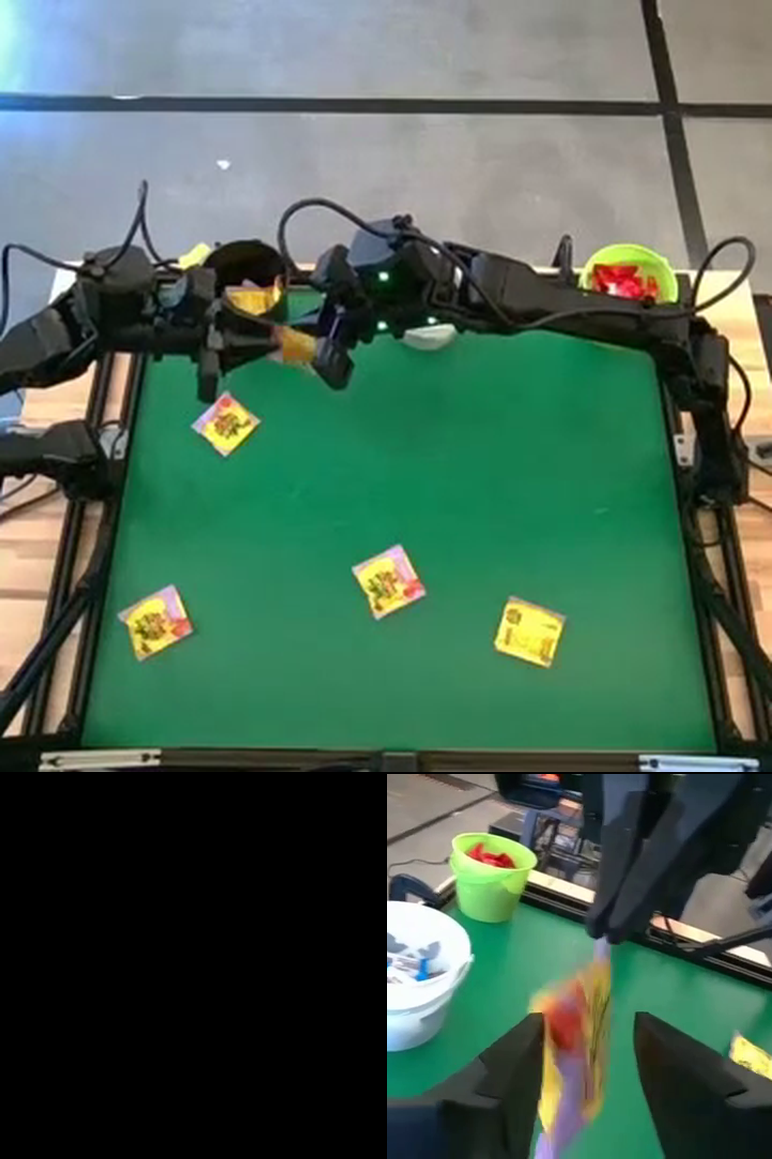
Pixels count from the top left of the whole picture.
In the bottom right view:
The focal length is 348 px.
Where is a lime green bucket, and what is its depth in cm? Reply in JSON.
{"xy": [493, 876], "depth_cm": 56.6}
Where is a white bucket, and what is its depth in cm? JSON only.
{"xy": [394, 972], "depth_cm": 39.3}
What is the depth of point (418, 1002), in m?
0.336
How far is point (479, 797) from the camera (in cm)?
408.1
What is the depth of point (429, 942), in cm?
43.2
